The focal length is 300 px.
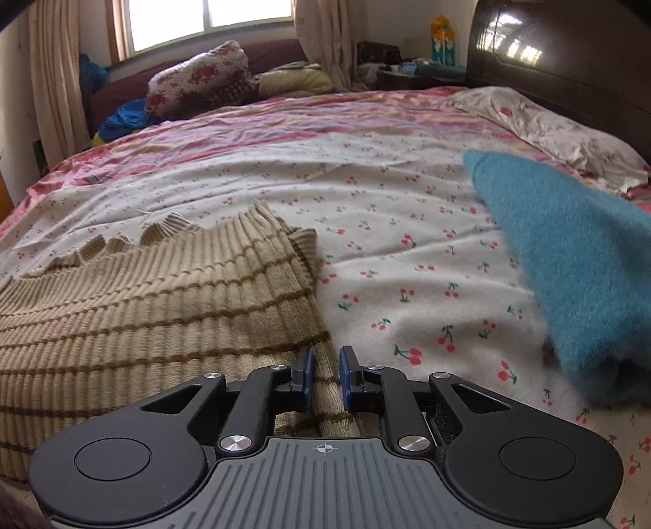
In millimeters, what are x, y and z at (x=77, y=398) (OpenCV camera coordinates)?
(-150, 70, 126)

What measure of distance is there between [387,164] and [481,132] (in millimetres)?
401

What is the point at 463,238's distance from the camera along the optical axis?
26.7 cm

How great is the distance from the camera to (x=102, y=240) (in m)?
0.28

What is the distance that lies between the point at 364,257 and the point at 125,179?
506mm

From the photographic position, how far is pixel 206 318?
0.557 feet

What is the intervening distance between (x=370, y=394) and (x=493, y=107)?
36.07 inches

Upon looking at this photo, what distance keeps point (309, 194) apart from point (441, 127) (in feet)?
1.52

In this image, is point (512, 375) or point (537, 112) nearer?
point (512, 375)

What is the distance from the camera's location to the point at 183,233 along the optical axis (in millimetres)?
272

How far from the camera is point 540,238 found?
170 millimetres

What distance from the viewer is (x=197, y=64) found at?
1.18m

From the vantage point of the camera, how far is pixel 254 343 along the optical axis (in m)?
0.16

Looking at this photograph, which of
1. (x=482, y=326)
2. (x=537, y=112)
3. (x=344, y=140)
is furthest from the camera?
(x=537, y=112)

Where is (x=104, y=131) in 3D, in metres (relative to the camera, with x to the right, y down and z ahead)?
(-1.357, -0.917, 1.320)

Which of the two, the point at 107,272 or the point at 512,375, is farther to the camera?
the point at 107,272

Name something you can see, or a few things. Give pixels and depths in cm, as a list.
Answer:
- bed [407, 204]: 31.9 cm

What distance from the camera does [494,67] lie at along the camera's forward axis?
921mm
